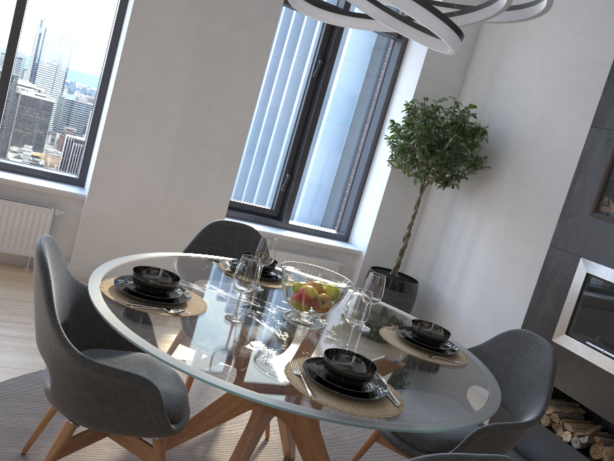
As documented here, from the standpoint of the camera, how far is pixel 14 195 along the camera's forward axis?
417cm

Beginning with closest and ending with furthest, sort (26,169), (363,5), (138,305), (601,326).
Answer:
(138,305)
(363,5)
(601,326)
(26,169)

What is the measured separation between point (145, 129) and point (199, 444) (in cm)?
236

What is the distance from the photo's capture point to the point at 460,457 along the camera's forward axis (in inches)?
49.3

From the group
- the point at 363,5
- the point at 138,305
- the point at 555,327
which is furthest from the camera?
the point at 555,327

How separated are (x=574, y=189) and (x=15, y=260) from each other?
371cm

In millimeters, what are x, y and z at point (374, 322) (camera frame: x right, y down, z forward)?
(279, 379, 2501)

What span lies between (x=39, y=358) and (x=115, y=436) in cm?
117

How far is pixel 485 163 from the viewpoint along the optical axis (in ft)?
15.5

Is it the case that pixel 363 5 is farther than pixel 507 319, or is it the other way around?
pixel 507 319

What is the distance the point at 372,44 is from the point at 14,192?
3.11 m

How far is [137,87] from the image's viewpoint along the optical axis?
13.6 feet

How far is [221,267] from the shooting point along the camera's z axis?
105 inches

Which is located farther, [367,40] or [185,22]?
[367,40]

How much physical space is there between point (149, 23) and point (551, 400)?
11.4 feet

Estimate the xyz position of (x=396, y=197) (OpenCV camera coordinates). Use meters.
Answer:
(0.77, -0.29, 5.19)

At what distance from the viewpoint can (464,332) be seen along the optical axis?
4.60m

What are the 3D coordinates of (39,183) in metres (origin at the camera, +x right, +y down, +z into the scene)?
(-1.84, -0.32, 4.19)

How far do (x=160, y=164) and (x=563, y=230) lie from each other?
2725 mm

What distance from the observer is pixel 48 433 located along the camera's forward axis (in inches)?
96.8

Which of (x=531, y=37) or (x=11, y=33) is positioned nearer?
(x=11, y=33)

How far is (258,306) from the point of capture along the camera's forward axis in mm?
2272

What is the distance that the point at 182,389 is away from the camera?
7.02 ft
